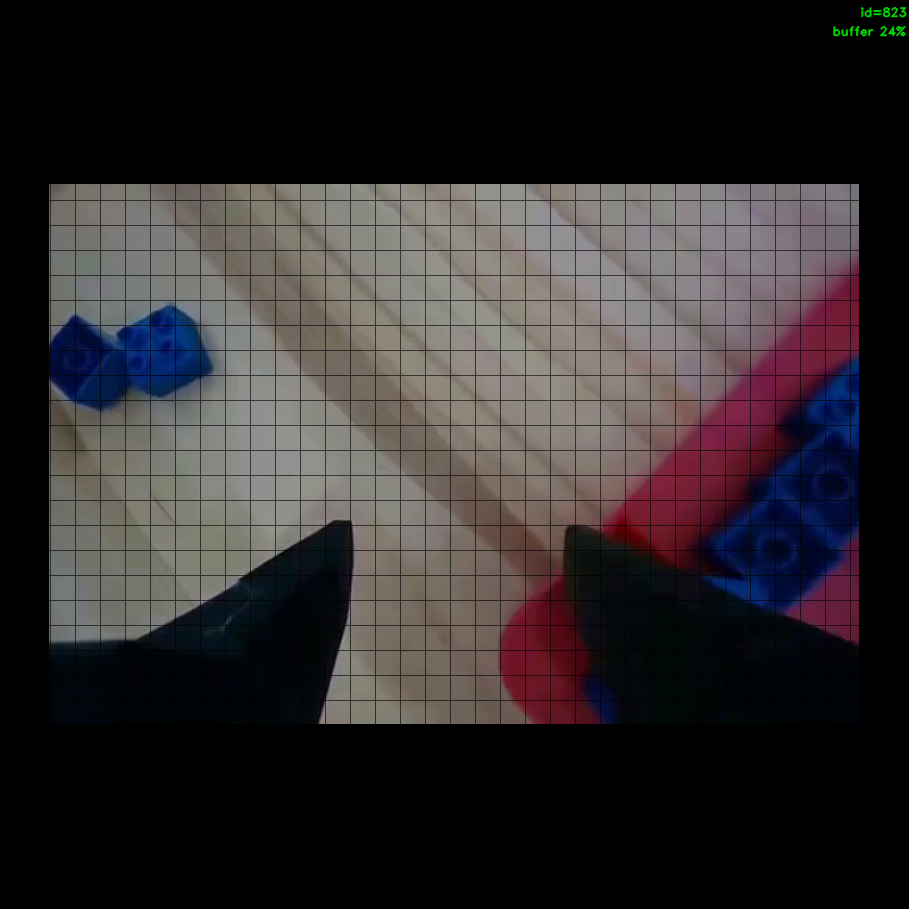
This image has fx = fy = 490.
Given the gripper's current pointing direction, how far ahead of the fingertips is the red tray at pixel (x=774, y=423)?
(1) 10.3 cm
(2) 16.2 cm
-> 1
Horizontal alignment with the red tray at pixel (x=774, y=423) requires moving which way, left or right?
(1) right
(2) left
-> 1
